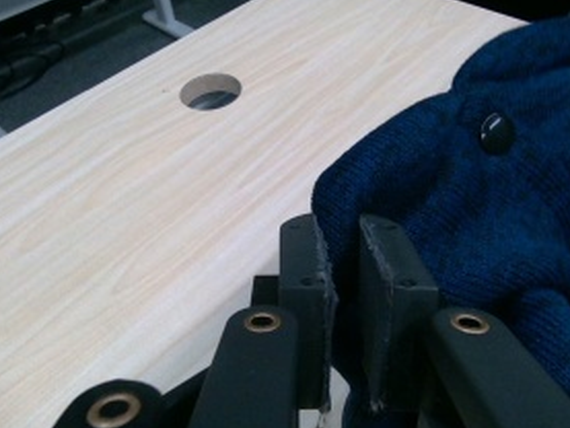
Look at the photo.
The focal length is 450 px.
### Point (x=307, y=159) to the knit seen at (x=346, y=219), how far? No need to be exact.
22 cm

### Which is at less depth: the small dark button seen at (x=494, y=130) or point (x=529, y=315)?
point (x=529, y=315)

### whats closer to the camera the knit seen at (x=346, y=219) or point (x=402, y=348)
point (x=402, y=348)

### How far is the small dark button seen at (x=494, y=130) to point (x=546, y=182)? No need to be exact.
3 cm

### What depth does the camera see point (x=307, y=159) at? No need to be exact.
31 cm

### What distance is point (x=474, y=227) from the camera at? No need to be exact.
10 cm

### I want the one farther from the camera, point (x=505, y=311) or point (x=449, y=387).
point (x=505, y=311)

